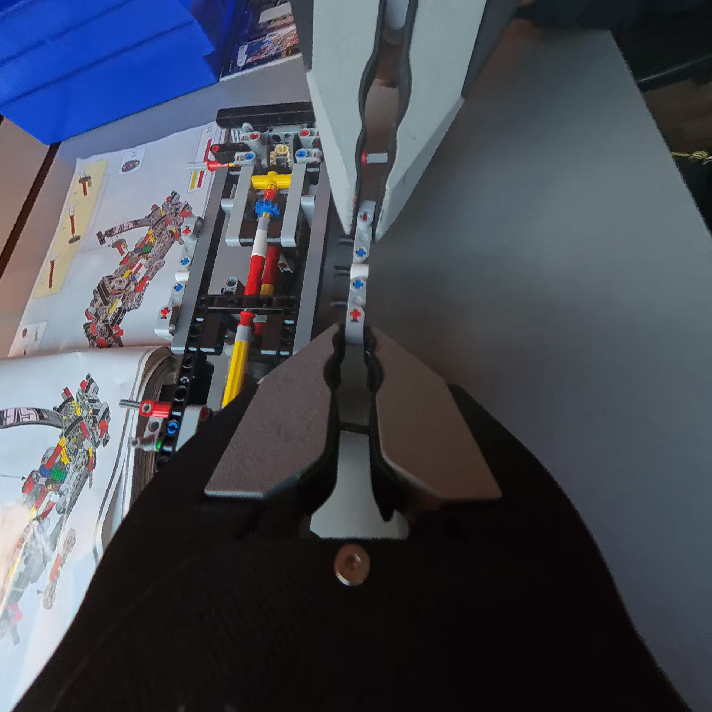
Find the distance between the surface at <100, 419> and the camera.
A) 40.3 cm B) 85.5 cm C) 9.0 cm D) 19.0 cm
D
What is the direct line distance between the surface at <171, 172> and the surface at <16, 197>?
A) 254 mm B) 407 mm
A
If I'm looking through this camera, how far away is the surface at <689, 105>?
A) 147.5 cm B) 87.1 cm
B
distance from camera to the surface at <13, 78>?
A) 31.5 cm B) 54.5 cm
A
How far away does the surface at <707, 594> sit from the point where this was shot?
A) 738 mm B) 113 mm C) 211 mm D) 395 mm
B
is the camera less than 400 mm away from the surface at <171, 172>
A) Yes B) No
A
